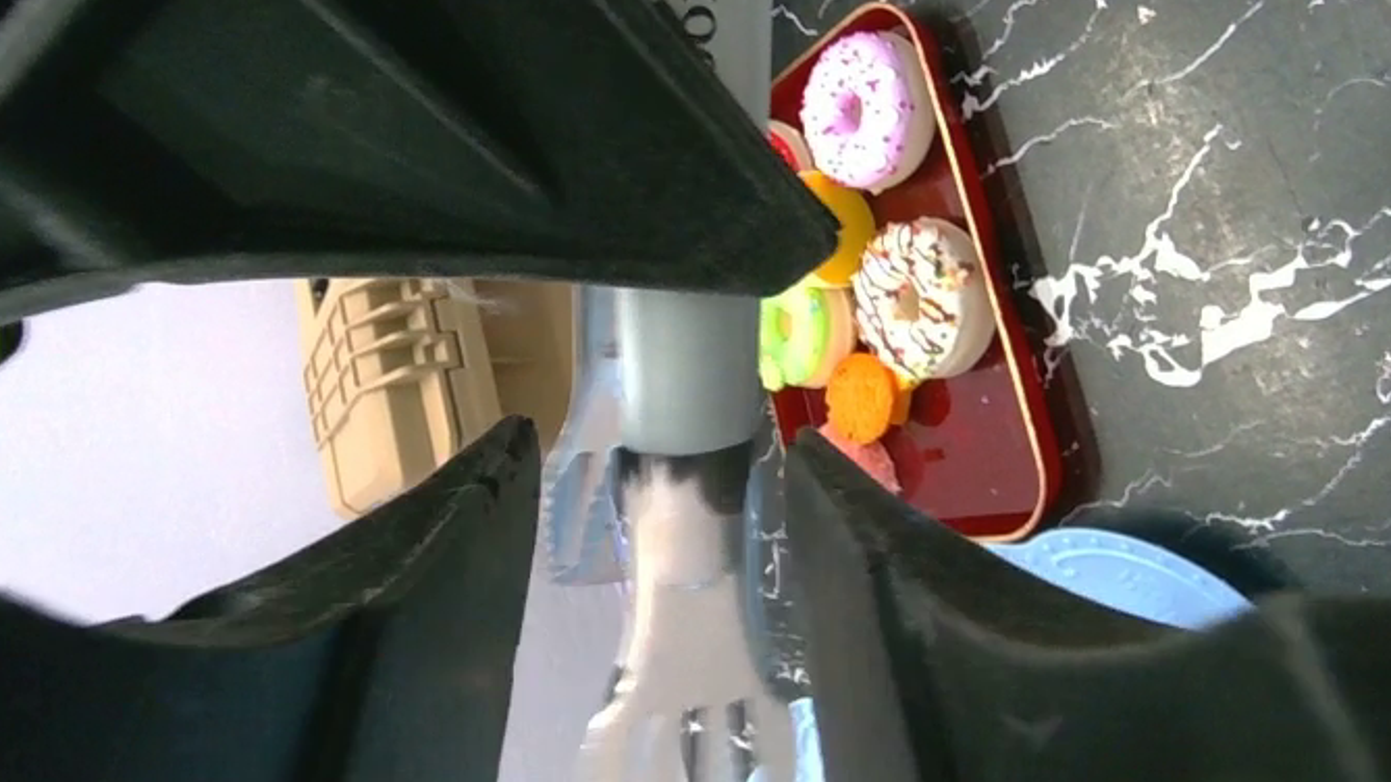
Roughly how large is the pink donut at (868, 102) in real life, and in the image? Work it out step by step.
Physical span ≈ 6.8 cm
Edge pixels: (841, 37), (890, 185)
Span in pixels = √((890 - 841)² + (185 - 37)²) = 156 px
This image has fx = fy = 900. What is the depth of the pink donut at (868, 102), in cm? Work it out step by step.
Depth = focal length × physical span / span in pixels = 900 × 6.8 / 156 = 39.2 cm
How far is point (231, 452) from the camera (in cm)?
66.0
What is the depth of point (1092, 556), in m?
0.339
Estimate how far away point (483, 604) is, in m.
0.106
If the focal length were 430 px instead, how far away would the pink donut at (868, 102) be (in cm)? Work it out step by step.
Depth = focal length × physical span / span in pixels = 430 × 6.8 / 156 = 18.7 cm
